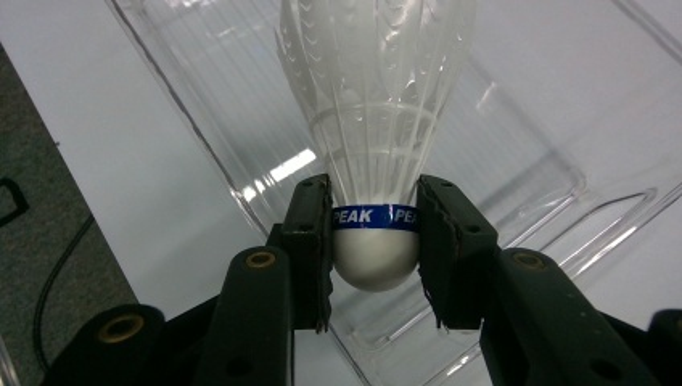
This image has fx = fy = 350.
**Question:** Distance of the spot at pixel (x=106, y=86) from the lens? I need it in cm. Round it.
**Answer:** 20

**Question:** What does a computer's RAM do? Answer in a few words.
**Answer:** Temporarily stores data in use

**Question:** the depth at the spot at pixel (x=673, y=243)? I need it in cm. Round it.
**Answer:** 18

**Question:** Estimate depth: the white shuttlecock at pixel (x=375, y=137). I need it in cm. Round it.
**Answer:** 9

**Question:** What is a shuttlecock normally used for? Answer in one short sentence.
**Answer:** It is hit back and forth with rackets in badminton.

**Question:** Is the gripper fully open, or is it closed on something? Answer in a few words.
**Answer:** Closed on an object

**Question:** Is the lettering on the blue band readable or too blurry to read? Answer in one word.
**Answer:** Readable

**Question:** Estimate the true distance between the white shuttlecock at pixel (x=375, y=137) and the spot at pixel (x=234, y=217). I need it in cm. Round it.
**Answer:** 11

